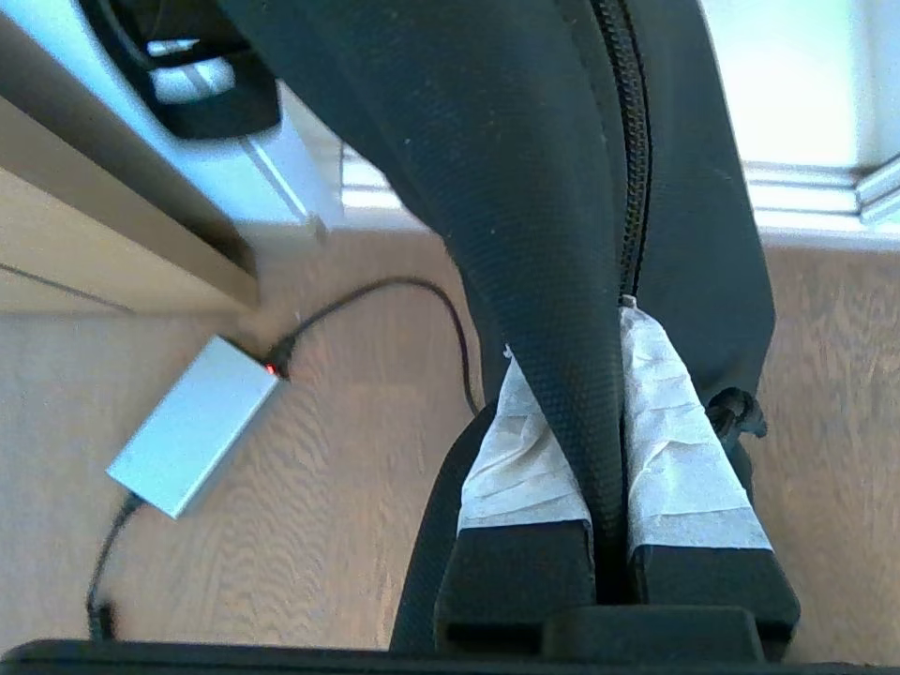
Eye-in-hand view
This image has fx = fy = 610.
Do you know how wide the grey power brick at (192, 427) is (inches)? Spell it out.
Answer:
four inches
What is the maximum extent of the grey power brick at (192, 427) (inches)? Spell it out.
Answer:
nine inches
